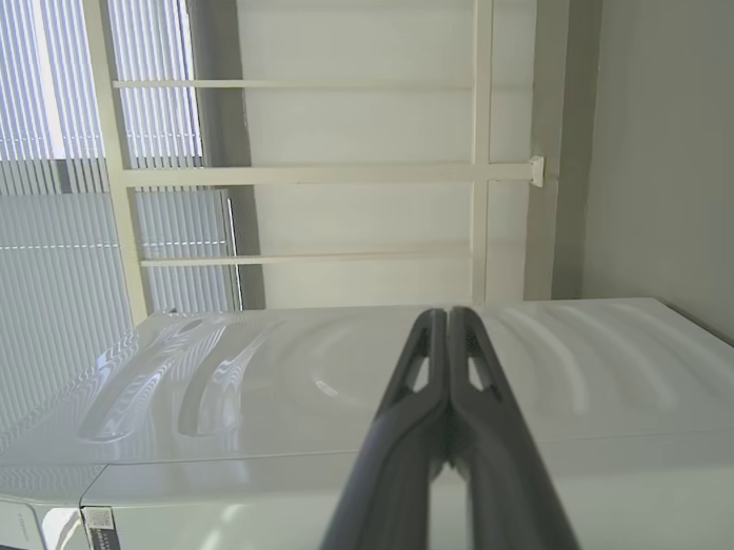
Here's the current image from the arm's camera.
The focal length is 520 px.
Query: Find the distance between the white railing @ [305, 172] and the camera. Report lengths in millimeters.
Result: 1116 mm
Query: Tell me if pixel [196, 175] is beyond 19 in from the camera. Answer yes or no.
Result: yes
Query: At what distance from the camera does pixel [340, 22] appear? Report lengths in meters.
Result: 1.065 m
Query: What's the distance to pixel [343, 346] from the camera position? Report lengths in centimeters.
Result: 64.0 cm
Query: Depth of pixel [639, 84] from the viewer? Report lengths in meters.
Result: 0.795 m
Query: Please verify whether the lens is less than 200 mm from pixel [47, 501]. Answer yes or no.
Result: no
